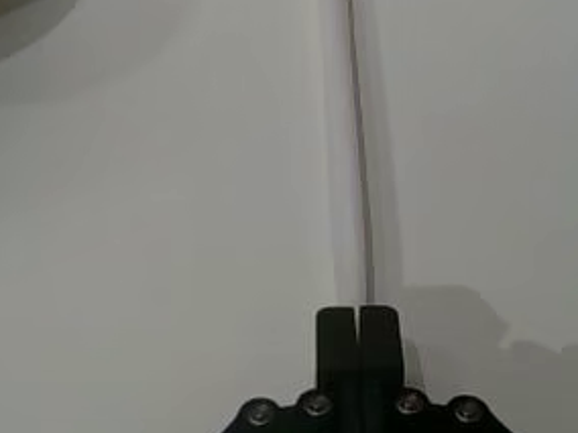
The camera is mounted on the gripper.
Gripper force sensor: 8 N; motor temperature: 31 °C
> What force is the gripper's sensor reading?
The gripper's force sensor reads 8 N.
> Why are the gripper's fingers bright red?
They aren't red; they're black.
> Can you measure the spot at (353, 92) to pixel (245, 21)?
About 4.4 cm, straight-line.
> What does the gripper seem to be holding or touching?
Possibly a long, thin, pale strip
> Tell me the distance from the viewpoint to pixel (135, 364).
18.0 cm or so.
> What's the depth of the spot at (353, 92) in this frame?
Looks like 21.9 cm.
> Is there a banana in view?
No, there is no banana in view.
